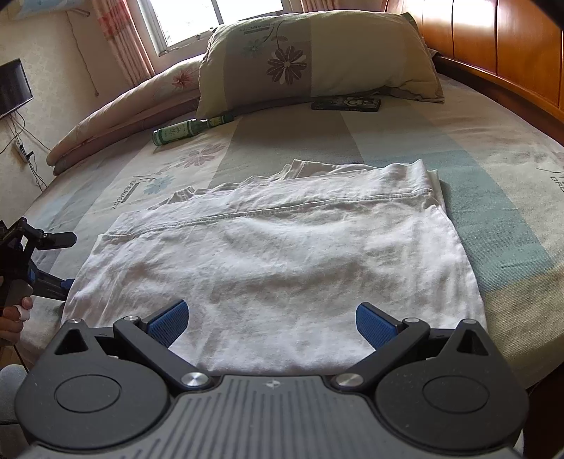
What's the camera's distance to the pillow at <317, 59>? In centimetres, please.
Approx. 53.0 cm
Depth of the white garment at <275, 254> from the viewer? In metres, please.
Approx. 0.256 m
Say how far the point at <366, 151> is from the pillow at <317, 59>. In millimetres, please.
Approx. 352 mm
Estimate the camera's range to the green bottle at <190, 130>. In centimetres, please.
Approx. 65.6 cm
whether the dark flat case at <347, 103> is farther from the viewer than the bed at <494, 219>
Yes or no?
Yes
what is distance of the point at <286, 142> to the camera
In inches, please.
Approx. 18.2 in
